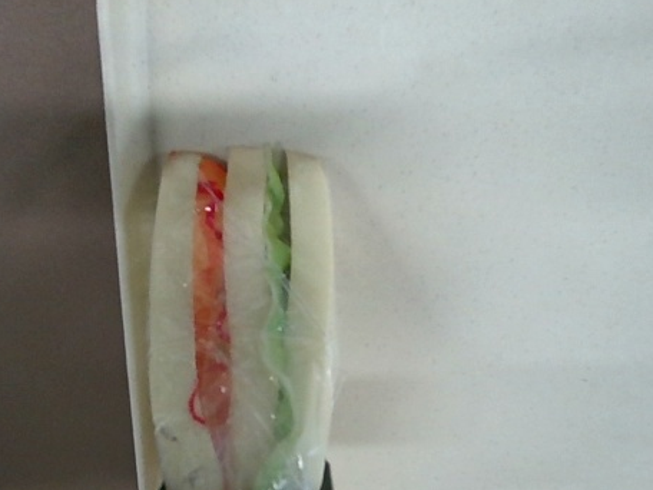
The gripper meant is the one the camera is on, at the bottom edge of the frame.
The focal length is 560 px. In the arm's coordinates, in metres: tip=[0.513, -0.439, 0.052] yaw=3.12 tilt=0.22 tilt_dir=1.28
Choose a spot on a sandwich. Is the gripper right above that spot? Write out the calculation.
Sandwich: at (239, 347)
Going straight down, the gripper lands at: (269, 398)
Error right in the image ≈ 0.000 m
Error up in the image ≈ 0.052 m
Image right, in the arm's axes = (cos(yaw), sin(yaw)) = (cos(3.12), sin(3.12)) = (-1.000, 0.022)
Image up, in the arm's axes = (-sin(yaw), cos(yaw)) = (-0.022, -1.000)
Move = error right × image right + error up × image up = 0.000 × (-1.000, 0.022) + 0.052 × (-0.022, -1.000) = (-0.001, -0.052) m
Goal = tip + move = (0.513, -0.439) + (-0.001, -0.052) = (0.512, -0.491) m
Length of the move = √((-0.001)² + (-0.052)²) = 0.052 m
Lined up (within 0.02 m)? 0.052 ≥ 0.02, so no
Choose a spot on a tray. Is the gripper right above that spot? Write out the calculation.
Tray: at (520, 245)
Going straight down, the gripper lands at: (269, 398)
Error right in the image ≈ 0.085 m
Error up in the image ≈ 0.061 m
Image right, in the arm's axes = (cos(yaw), sin(yaw)) = (cos(3.12), sin(3.12)) = (-1.000, 0.022)
Image up, in the arm's axes = (-sin(yaw), cos(yaw)) = (-0.022, -1.000)
Move = error right × image right + error up × image up = 0.085 × (-1.000, 0.022) + 0.061 × (-0.022, -1.000) = (-0.086, -0.059) m
Goal = tip + move = (0.513, -0.439) + (-0.086, -0.059) = (0.427, -0.498) m
Length of the move = √((-0.086)² + (-0.059)²) = 0.104 m
Lined up (within 0.02 m)? 0.104 ≥ 0.02, so no
